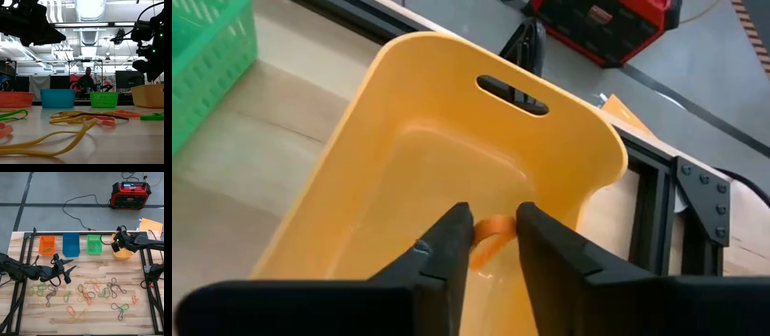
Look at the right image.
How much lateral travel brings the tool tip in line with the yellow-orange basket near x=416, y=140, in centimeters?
left 4.8
